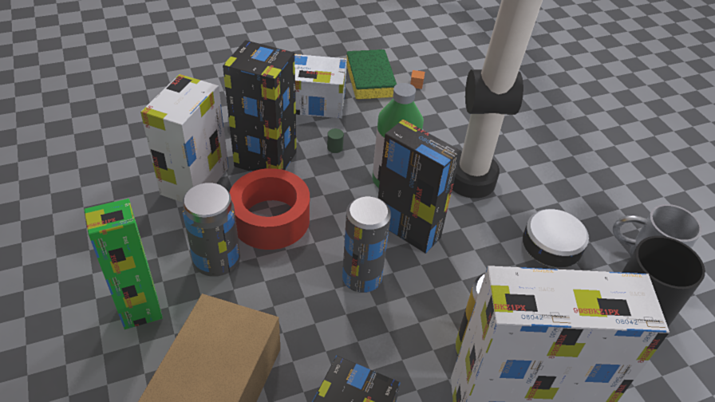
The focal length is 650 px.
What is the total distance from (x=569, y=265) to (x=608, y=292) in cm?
29.7

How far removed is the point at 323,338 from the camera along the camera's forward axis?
796 mm

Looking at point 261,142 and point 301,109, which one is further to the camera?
point 301,109

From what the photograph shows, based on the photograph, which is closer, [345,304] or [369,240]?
[369,240]

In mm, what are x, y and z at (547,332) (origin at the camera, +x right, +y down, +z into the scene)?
(169, 117, 574)

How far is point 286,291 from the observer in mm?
841

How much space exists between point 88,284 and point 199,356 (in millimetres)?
234

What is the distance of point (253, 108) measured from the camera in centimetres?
89.4

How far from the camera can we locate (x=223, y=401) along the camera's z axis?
2.157ft

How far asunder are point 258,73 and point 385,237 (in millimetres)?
277

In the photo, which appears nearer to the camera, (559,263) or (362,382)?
(362,382)

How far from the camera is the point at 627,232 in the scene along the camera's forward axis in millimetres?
946

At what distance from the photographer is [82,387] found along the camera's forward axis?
735 millimetres

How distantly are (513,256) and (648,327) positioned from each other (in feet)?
1.099

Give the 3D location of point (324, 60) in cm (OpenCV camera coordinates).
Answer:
(-5.5, -23.6, 108.2)

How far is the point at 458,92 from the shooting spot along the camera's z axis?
1.157 metres

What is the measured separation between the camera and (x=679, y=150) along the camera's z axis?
108.1 cm
